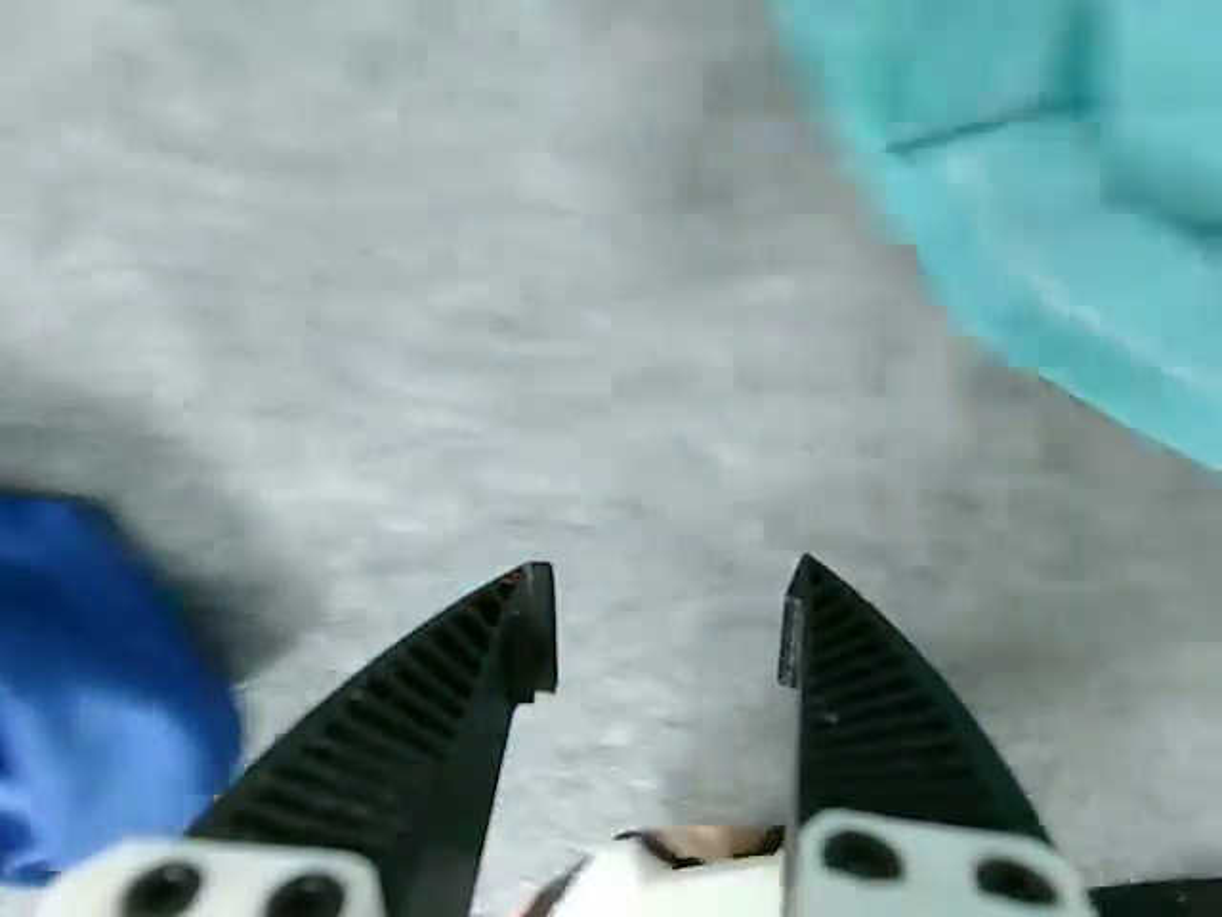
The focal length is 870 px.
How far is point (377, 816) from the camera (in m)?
0.083
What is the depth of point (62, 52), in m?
0.148
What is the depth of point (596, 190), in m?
0.162
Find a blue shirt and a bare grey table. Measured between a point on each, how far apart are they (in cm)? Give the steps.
Blue shirt: at (96, 669), depth ≈ 18.6 cm
Bare grey table: at (480, 287), depth ≈ 17.0 cm
Offset across the image ≈ 11.5 cm
Depth offset = 18.6 - 17.0 = 1.6 cm
Distance = sqrt(offset across the image^2 + depth offset^2) = sqrt(11.5^2 + 1.6^2) = 11.6 cm
